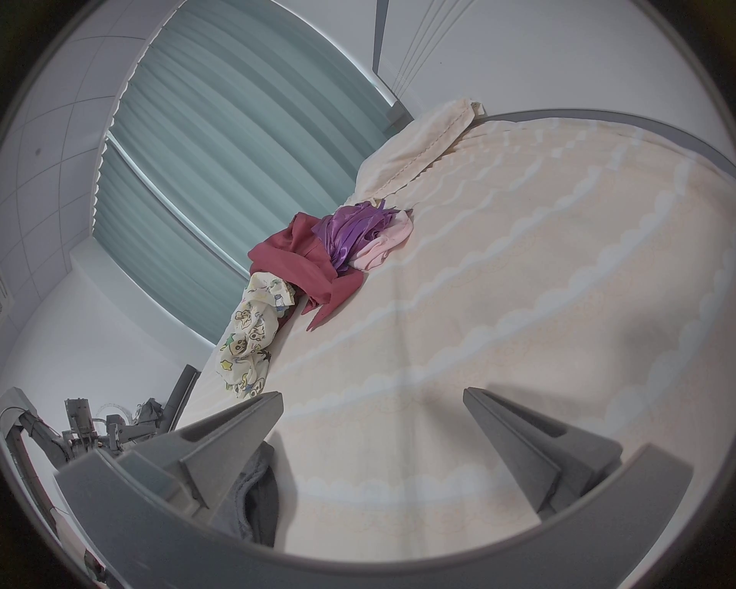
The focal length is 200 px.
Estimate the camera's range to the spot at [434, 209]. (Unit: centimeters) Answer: Approximately 27.9 cm.
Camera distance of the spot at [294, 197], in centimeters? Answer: It's 133.3 cm away.
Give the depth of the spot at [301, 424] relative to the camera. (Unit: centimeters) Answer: That's 17.9 cm.
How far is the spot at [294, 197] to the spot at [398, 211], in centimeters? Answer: Just about 131.6 cm.
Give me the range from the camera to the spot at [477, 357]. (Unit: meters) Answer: Somewhere near 0.114 m.
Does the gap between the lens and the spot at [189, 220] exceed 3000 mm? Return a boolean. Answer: False
